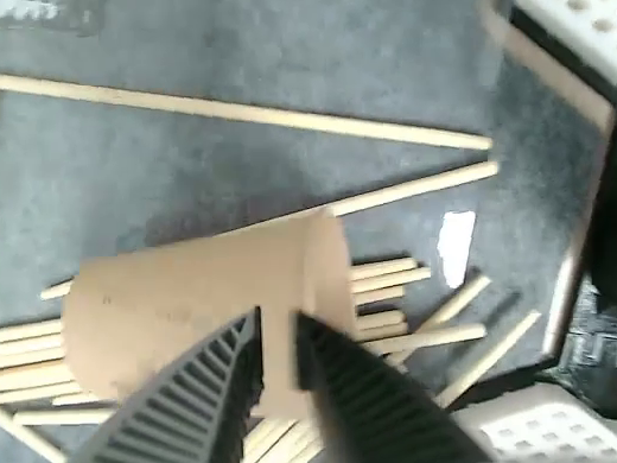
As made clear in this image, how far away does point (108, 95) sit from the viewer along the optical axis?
0.669 ft

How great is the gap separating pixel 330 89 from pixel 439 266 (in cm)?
8.1

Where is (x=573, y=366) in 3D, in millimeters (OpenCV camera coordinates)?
(104, 53, 212)

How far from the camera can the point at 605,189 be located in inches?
7.44

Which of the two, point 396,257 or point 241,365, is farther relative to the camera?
point 396,257

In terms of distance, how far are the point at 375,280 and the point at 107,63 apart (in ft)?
0.434

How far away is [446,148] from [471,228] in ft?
0.108

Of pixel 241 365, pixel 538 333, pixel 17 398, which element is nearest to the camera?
pixel 241 365

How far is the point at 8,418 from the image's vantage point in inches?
10.17

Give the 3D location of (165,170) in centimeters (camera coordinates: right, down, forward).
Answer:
(-5.7, -2.4, 21.4)

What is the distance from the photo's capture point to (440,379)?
0.738 ft

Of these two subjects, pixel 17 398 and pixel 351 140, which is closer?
pixel 351 140

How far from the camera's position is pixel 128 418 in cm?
9.2

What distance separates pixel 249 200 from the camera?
0.215m

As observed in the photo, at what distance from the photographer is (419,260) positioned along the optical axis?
0.703 ft

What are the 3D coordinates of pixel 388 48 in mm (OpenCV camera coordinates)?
(28, -65, 191)

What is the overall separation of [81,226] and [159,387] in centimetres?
14.6

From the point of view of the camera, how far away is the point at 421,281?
217mm

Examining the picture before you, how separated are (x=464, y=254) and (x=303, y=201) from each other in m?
0.067

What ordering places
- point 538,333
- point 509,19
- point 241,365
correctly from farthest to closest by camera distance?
point 538,333, point 509,19, point 241,365

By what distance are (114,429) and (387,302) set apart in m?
0.145

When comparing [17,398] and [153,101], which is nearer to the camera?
[153,101]

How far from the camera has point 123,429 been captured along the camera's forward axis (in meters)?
0.089
